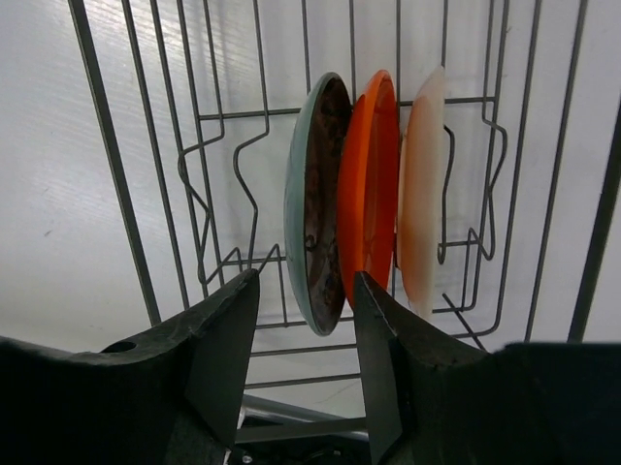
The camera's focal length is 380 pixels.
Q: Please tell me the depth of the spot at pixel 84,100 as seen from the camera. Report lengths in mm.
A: I'd estimate 265 mm.
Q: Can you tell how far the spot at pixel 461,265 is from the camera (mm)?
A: 328 mm or so.
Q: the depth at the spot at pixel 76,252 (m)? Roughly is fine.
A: The depth is 0.30 m.
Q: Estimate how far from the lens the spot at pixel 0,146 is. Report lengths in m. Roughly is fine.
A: The spot at pixel 0,146 sits about 0.27 m away.
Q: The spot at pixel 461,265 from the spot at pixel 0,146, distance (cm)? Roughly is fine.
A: My estimate is 37 cm.
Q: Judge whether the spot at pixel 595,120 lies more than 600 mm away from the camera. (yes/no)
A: no
